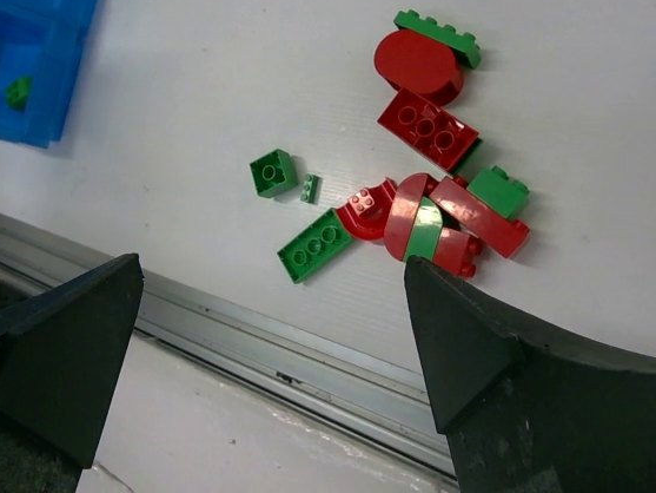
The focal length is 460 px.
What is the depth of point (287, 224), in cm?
40.4
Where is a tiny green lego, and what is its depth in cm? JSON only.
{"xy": [463, 44], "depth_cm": 31.3}
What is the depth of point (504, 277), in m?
0.310
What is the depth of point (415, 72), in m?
0.327
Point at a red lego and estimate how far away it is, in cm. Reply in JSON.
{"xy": [416, 120], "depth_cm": 31.4}
